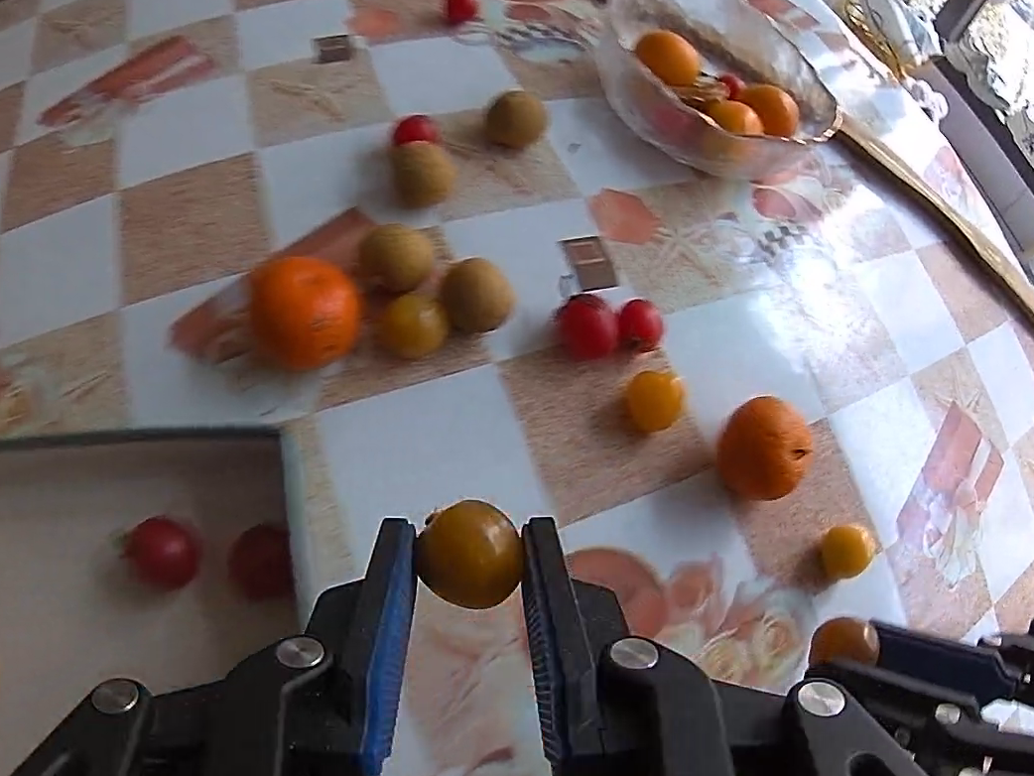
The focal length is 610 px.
Treating the image as a 2D array with row 0 at the bottom, is the red cherry tomato at pixel [163, 550] in a lower-numbered row than the orange at pixel [301, 299]?
[A] no [B] yes
Answer:
B
Which of the image's two halves, right or left, should you print if you want the orange at pixel [301, 299] out of the print?
[A] right [B] left
Answer:
A
Because of the red cherry tomato at pixel [163, 550], which side of the frame is the safe lane, left or right?
[A] left [B] right
Answer:
B
